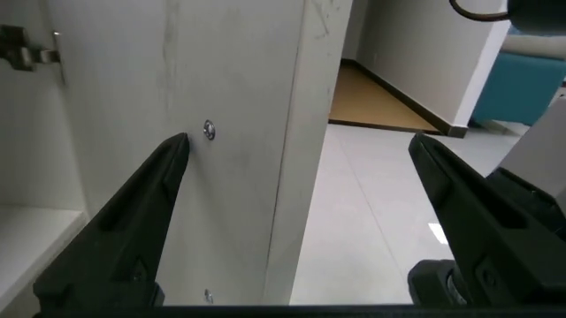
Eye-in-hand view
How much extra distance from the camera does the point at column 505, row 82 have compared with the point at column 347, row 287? 1184 mm
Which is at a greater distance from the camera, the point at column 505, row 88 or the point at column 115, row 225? The point at column 505, row 88
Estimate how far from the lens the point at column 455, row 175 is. 99 mm
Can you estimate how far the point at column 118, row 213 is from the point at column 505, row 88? 2537 mm
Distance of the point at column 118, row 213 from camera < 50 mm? Nope
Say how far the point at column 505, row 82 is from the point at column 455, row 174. 2452 mm
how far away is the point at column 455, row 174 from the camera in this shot 99 mm
